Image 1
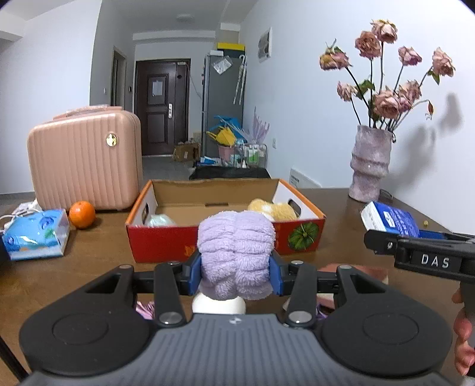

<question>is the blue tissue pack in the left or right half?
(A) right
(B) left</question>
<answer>(A)</answer>
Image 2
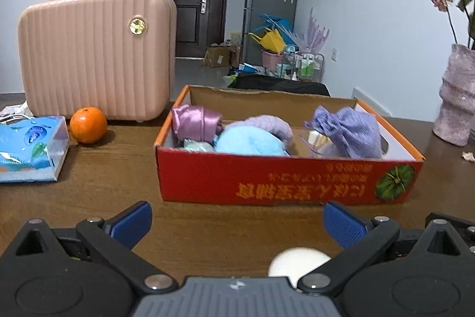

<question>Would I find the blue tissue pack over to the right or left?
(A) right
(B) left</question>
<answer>(B)</answer>
